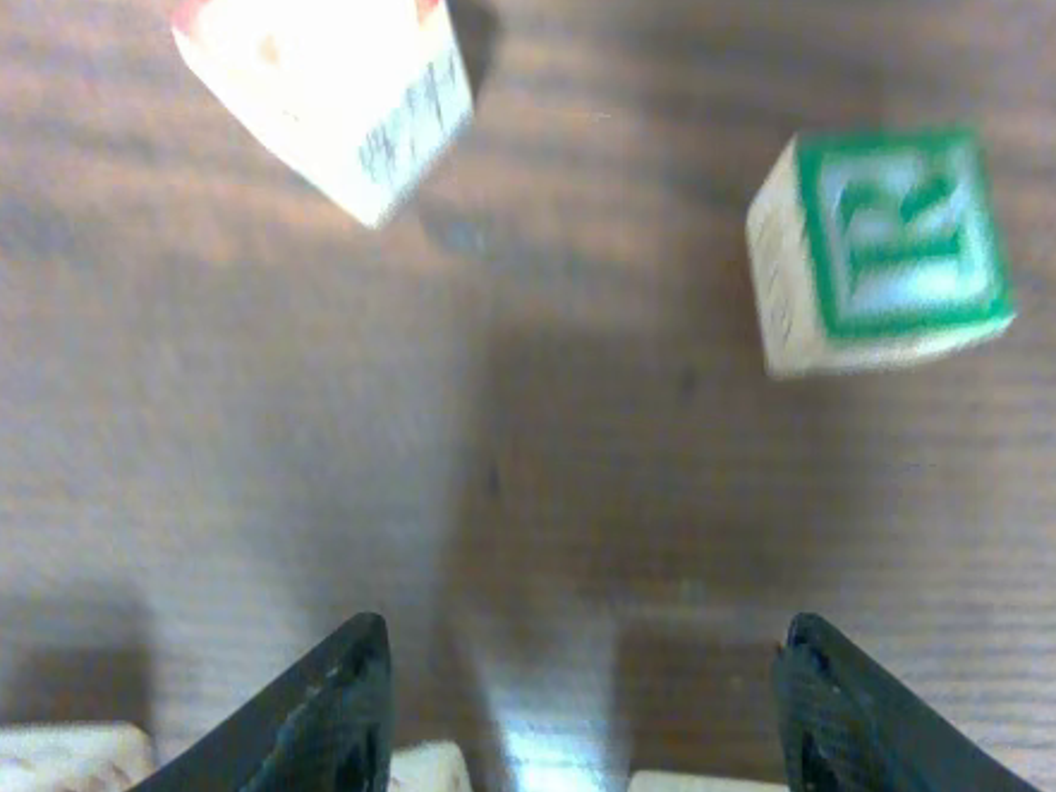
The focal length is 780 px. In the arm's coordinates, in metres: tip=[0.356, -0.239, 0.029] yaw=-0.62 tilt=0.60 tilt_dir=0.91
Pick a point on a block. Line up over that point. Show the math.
Block: at (872, 230)
Where the gripper would land: (566, 616)
Offset right in the image ≈ 0.043 m
Offset up in the image ≈ 0.057 m
Image right, in the arm's axes = (cos(yaw), sin(yaw)) = (cos(-0.62), sin(-0.62)) = (0.814, -0.581)
Image up, in the arm's axes = (-sin(yaw), cos(yaw)) = (0.581, 0.814)
Move = offset right × image right + offset up × image up = 0.043 × (0.814, -0.581) + 0.057 × (0.581, 0.814) = (0.068, 0.021) m
New position = tip + move = (0.356, -0.239) + (0.068, 0.021) = (0.424, -0.218) m
Distance to move = √(0.068² + 0.021²) = 0.071 m
Already lined up (within 0.02 m)? 0.071 ≥ 0.02, so no
